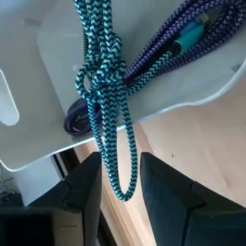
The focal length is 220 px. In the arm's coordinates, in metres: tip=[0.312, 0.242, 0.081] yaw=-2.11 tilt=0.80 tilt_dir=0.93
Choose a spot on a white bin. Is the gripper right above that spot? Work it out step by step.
White bin: at (15, 61)
Spot straight below the gripper: (190, 133)
Gap right in the picture ≈ -0.154 m
Gap up in the picture ≈ 0.049 m
Picture right, in the arm's axes = (cos(yaw), sin(yaw)) = (cos(-2.11), sin(-2.11)) = (-0.513, -0.858)
Picture up, in the arm's axes = (-sin(yaw), cos(yaw)) = (0.858, -0.513)
Move = gap right · picture right + gap up · picture up = -0.154 · (-0.513, -0.858) + 0.049 · (0.858, -0.513) = (0.121, 0.107) m
New position = tip + move = (0.312, 0.242) + (0.121, 0.107) = (0.433, 0.349) m
Length of the move = √(0.121² + 0.107²) = 0.162 m
Lined up (within 0.02 m)? 0.162 ≥ 0.02, so no
